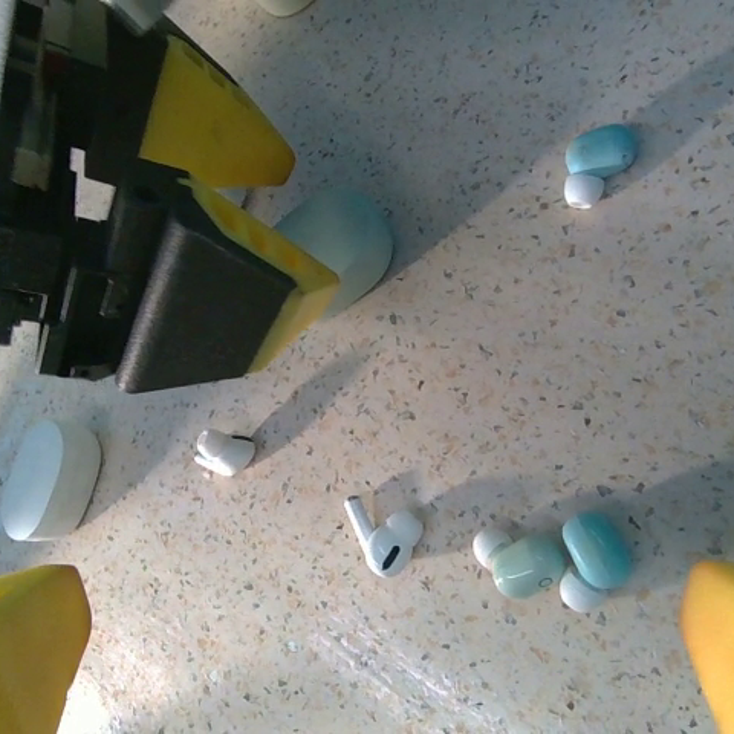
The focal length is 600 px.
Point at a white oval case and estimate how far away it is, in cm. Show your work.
Position in the image: (48, 477)
Edges: (27, 540), (76, 423)
Apparent size = sqrt((76 - 27)**2 + (540 - 423)**2) = 127 px
Actual size ~ 5.8 cm
Distance from the camera = focal length * actual size / apparent size = 600 * 5.8 / 127 = 27.4 cm
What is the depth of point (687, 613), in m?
0.092
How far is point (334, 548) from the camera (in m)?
0.220
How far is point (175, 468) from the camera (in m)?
0.273
